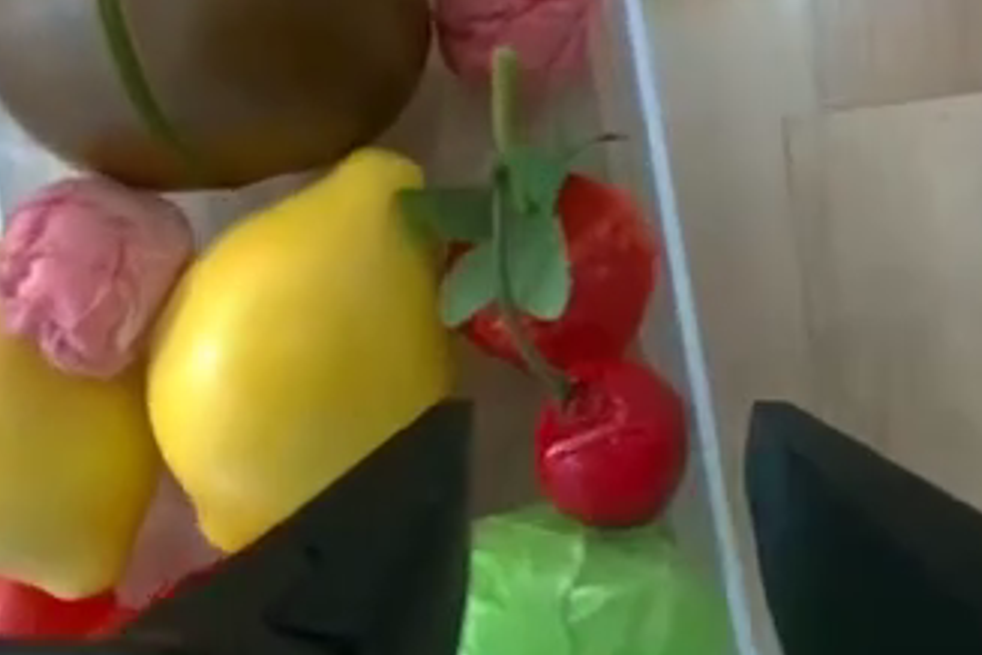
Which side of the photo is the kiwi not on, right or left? Right
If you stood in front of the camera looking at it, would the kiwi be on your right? Yes
